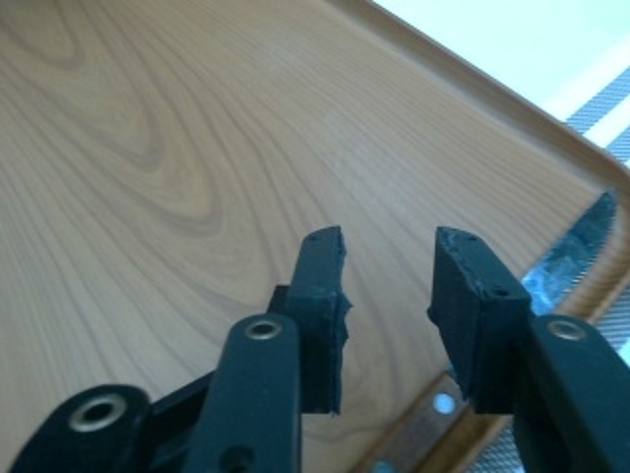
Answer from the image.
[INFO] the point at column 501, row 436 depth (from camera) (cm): 13.2
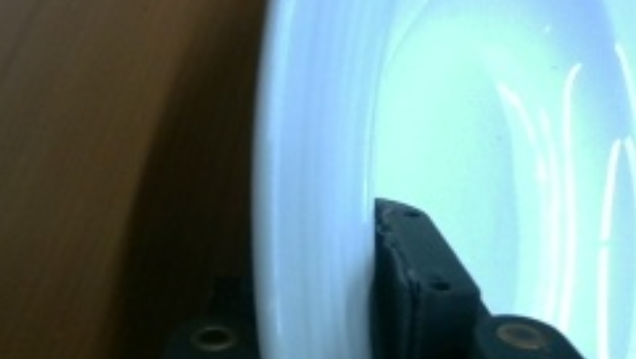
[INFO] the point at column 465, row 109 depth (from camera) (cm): 16.2
